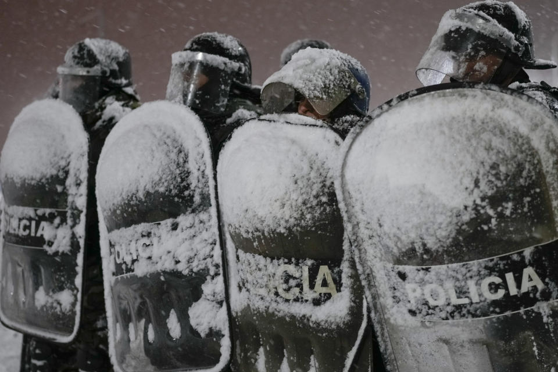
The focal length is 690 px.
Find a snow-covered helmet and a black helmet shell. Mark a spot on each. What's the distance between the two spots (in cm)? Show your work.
Snow-covered helmet: pixel (319, 83), depth ≈ 187.4 cm
Black helmet shell: pixel (102, 59), depth ≈ 274.1 cm
Gap across the image ≈ 84.4 cm
Depth gap = 274.1 - 187.4 = 86.7 cm
Total distance = √(gap across the image² + depth gap²) = √(84.4² + 86.7²) = 121.0 cm
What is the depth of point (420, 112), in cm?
143.9
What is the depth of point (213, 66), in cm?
236.0
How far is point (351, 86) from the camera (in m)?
1.934
